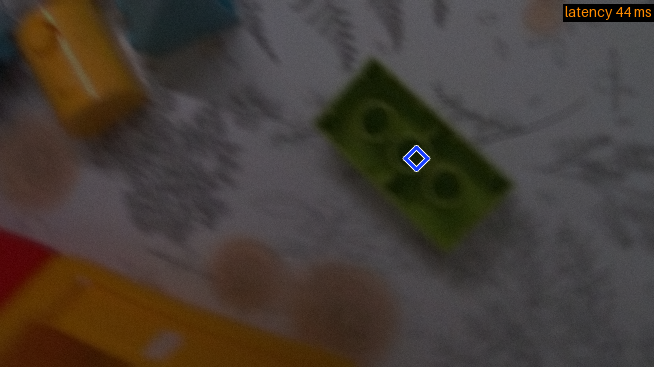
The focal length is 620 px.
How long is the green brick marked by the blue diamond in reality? About 0.063 meters.
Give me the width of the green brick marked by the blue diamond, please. About 0.030 meters.
